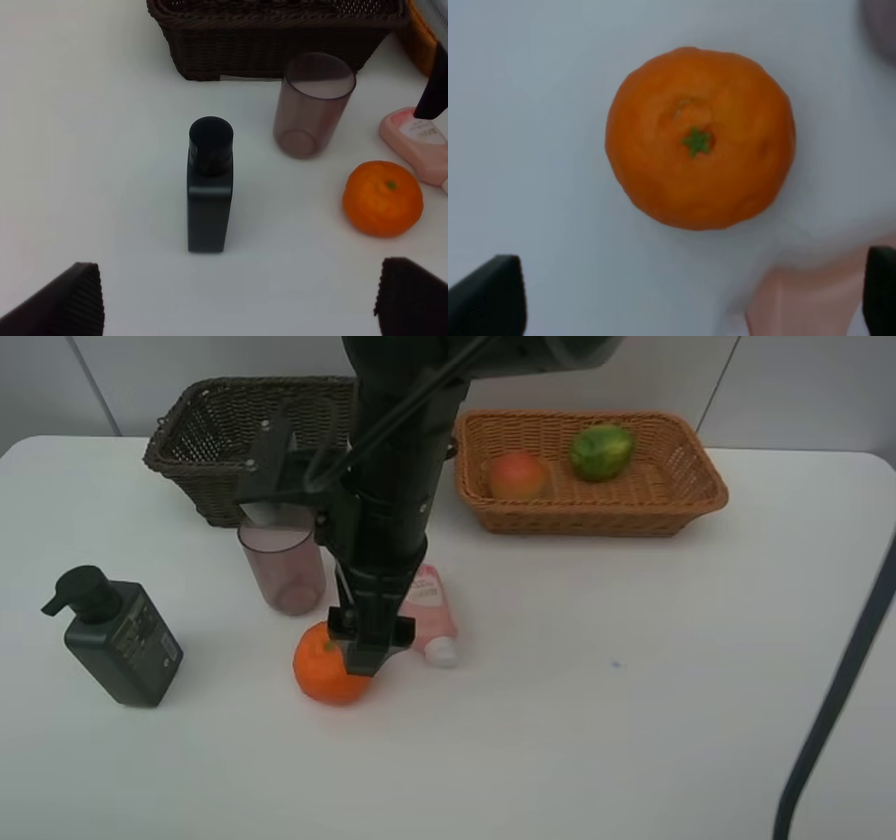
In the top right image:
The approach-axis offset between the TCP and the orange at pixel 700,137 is 4 cm.
